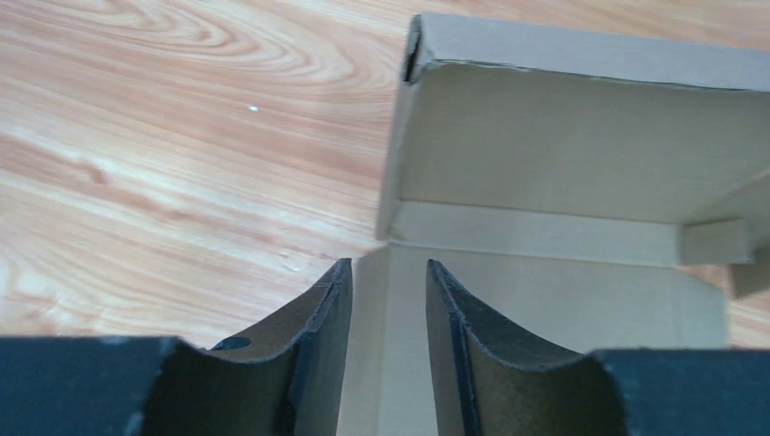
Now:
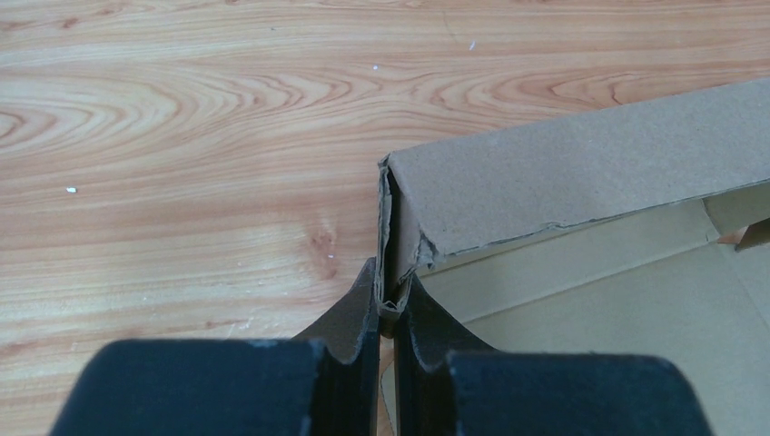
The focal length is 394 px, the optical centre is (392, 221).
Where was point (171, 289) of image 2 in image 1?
[303, 216]
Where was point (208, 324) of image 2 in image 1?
[322, 255]
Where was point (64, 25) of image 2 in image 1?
out of view
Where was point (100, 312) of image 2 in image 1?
[245, 213]
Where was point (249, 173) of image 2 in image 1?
hidden
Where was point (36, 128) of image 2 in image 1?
[242, 49]
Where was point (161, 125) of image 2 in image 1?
[336, 81]
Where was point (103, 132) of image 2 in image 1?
[291, 70]
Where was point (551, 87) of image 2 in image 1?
hidden
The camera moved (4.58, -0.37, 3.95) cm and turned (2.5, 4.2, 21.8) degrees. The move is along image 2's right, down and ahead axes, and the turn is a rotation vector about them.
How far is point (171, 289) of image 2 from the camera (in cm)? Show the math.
In image 1: (303, 216)
Lens distortion: small
Corrected for the turn = (303, 216) rotated by (-2.5, -4.2, -21.8) degrees = (280, 273)
Disparity in x = 280 - 171 = 109 px
Pixels from centre = 280 - 392 = -112 px
Depth = (focal length * move right - pixels from centre * move ahead) / disparity = (394 * 4.58 - (-112) * 3.95) / 109 = (1804.52 - (-442.4)) / 109 = 2246.92 / 109 = 20.6 cm
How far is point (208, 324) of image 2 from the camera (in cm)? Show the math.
In image 1: (322, 255)
Lens distortion: small
Corrected for the turn = (322, 255) rotated by (-2.5, -4.2, -21.8) degrees = (313, 302)
Disparity in x = 313 - 208 = 105 px
Pixels from centre = 313 - 392 = -79 px
Depth = (focal length * move right - pixels from centre * move ahead) / disparity = (394 * 4.58 - (-79) * 3.95) / 105 = (1804.52 - (-312.05)) / 105 = 2116.57 / 105 = 20.2 cm
